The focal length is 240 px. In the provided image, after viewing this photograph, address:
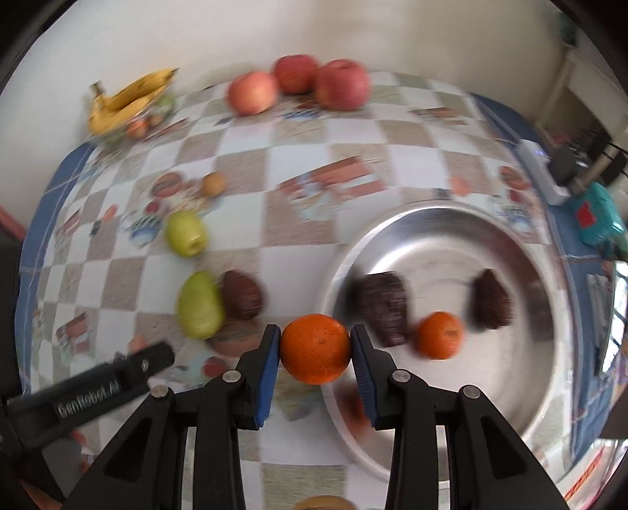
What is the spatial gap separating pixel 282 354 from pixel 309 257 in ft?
0.343

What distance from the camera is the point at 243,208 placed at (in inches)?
8.61

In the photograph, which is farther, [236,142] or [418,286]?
[236,142]

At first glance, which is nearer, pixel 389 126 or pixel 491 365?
pixel 491 365

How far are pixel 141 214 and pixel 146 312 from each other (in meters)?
0.122

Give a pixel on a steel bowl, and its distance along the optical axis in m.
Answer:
[432, 212], 0.177 m

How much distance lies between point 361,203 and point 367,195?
1.1 cm

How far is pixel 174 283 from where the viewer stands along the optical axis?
0.643 feet

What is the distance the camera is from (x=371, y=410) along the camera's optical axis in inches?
2.64

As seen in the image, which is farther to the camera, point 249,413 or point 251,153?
point 251,153

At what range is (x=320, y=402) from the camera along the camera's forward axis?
157 millimetres

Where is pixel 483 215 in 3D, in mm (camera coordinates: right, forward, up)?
(153, 173, 48)

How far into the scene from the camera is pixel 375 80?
303 mm

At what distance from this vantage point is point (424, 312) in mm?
177

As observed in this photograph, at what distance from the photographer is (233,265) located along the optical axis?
0.656 ft

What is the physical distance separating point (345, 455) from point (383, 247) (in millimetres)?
164

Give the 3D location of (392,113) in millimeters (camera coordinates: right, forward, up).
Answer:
(109, 267, 213)

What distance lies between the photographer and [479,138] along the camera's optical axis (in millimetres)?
248
